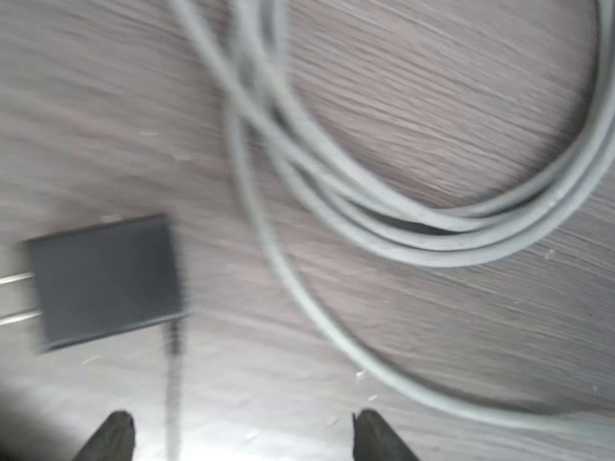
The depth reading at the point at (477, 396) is 20.0 centimetres.
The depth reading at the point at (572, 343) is 21.9 centimetres.
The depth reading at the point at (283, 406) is 16.3 centimetres.
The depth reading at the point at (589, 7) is 20.7 centimetres.
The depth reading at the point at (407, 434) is 18.7 centimetres.
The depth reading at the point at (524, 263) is 20.4 centimetres.
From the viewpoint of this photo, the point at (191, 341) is 14.6 centimetres away.
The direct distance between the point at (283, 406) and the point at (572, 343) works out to 15.7 centimetres.
